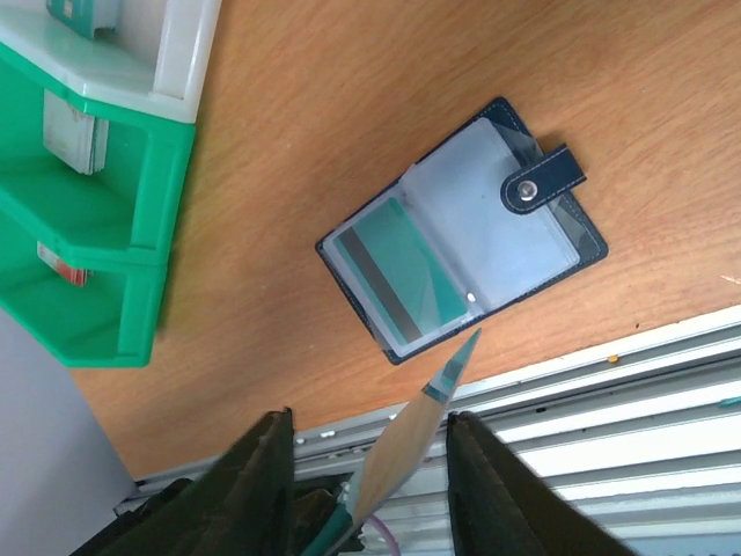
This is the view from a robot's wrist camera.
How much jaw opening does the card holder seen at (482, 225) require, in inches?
3.9in
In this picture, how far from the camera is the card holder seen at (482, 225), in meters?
0.259m
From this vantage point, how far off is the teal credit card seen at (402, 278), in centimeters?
29.1cm
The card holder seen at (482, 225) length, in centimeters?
16.6cm
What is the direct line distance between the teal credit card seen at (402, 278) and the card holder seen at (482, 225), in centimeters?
6.2cm
